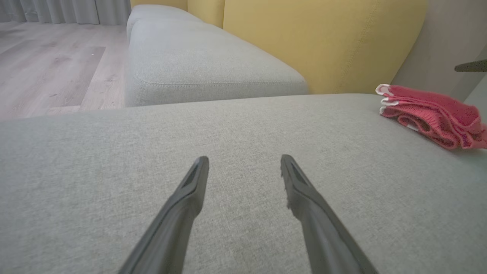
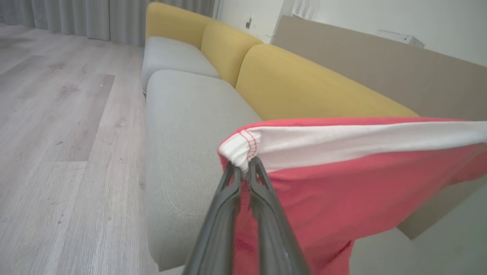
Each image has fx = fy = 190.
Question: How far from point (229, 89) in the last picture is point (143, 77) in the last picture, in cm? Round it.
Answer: roughly 66 cm

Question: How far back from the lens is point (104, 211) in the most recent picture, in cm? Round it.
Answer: The camera is 72 cm from point (104, 211) in the most recent picture.

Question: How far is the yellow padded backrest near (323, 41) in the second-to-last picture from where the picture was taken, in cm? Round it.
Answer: Somewhere near 61 cm.

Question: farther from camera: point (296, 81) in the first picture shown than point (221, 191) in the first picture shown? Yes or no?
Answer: yes

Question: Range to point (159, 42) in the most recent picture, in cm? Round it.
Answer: 182 cm from the camera.

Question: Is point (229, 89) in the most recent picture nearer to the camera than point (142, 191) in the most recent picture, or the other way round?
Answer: The nearer one is point (142, 191) in the most recent picture.

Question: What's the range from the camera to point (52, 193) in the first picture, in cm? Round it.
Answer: Close to 13 cm.

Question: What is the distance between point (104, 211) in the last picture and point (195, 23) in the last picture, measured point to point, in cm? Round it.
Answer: Approximately 224 cm.

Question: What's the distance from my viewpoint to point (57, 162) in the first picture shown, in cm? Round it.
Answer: I'd say 15 cm.

